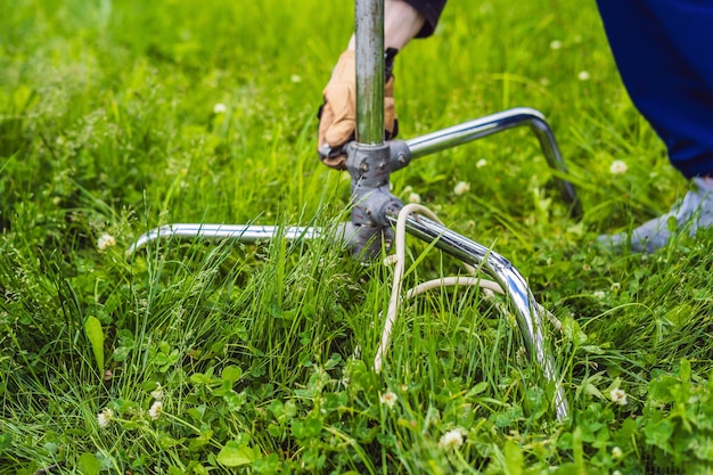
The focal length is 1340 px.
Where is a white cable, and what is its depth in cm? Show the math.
Position in the image: (420, 287)
Endpoints: (378, 371), (437, 218)
Size in the image = sqrt((437 - 378)**2 + (371 - 218)**2) = 164 px
Actual size ~ 17.9 cm
Depth = focal length * actual size / size in the image = 1340 * 17.9 / 164 = 146.3 cm
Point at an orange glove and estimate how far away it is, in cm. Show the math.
Position in the image: (346, 111)
Endpoints: (325, 164), (391, 50)
Size in the image = sqrt((391 - 325)**2 + (164 - 50)**2) = 132 px
Actual size ~ 16.0 cm
Depth = focal length * actual size / size in the image = 1340 * 16.0 / 132 = 162.4 cm
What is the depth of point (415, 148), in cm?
163.9
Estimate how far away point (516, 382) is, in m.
1.405
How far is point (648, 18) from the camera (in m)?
1.711
